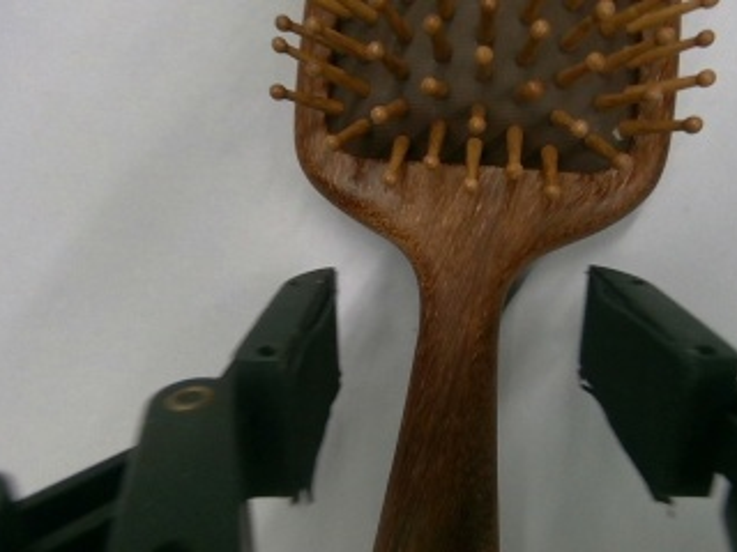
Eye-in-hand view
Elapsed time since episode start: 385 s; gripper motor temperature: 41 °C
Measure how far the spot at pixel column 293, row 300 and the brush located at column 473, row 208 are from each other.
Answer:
approximately 4.4 cm
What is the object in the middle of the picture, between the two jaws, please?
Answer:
A wooden paddle hairbrush
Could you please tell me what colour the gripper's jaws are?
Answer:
Black
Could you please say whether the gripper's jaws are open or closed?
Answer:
Open
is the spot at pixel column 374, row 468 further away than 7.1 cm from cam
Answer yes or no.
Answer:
yes
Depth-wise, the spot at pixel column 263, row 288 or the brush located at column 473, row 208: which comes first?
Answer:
the brush located at column 473, row 208
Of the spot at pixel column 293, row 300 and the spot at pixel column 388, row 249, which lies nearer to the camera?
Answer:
the spot at pixel column 293, row 300
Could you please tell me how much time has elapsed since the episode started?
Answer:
385 seconds have elapsed since the episode started.
